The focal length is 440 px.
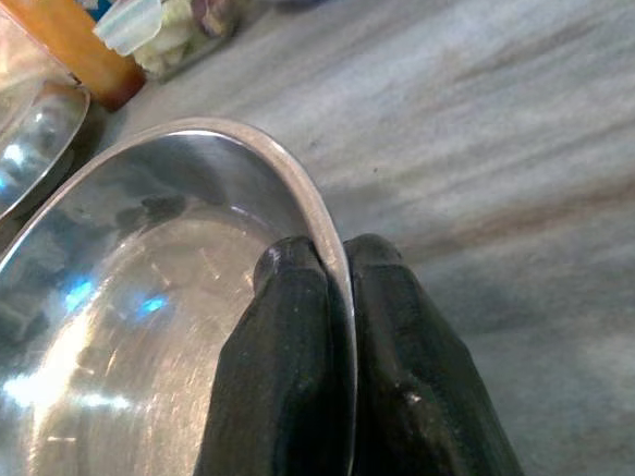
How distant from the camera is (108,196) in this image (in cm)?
15.9

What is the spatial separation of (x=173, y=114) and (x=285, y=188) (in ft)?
0.857

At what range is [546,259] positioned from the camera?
0.110 meters

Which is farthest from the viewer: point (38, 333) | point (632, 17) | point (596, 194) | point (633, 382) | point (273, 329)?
point (38, 333)

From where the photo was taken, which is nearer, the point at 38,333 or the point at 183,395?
the point at 183,395

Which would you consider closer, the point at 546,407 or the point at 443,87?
the point at 546,407

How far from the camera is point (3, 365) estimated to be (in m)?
0.159

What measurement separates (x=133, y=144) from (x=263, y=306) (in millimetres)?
98

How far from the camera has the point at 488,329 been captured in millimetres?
108

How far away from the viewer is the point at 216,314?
143 mm

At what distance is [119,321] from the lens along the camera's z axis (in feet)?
0.540

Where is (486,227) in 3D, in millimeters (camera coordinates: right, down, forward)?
(47, -3, 124)

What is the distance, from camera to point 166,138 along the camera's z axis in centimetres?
13.4

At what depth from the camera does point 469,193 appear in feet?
0.439

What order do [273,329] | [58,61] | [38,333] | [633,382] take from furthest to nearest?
1. [58,61]
2. [38,333]
3. [633,382]
4. [273,329]

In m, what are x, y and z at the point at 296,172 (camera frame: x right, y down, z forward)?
(-0.005, -0.014, 0.097)

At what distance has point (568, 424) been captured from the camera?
89 mm

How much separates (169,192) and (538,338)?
12.4 cm

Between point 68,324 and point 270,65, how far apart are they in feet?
0.612

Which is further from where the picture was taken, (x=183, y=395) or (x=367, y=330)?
(x=183, y=395)

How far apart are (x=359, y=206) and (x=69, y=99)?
313 millimetres

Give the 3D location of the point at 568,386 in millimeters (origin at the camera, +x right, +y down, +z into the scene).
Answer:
(52, 31, 92)
